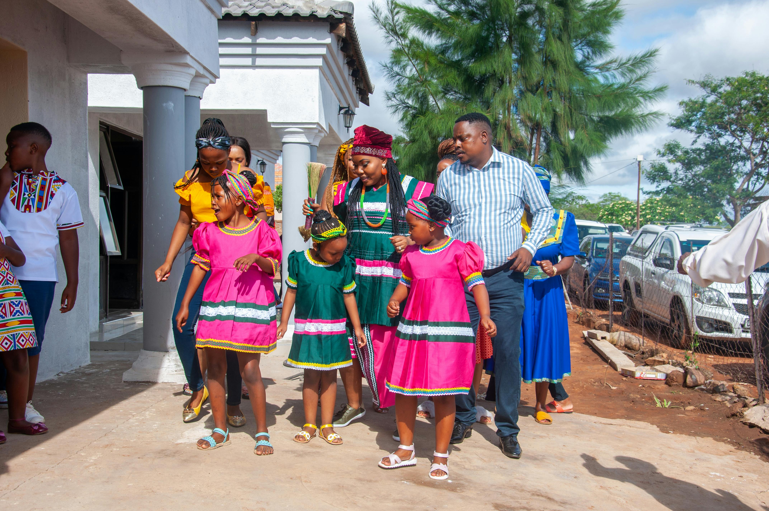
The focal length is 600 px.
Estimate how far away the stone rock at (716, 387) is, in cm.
583.6
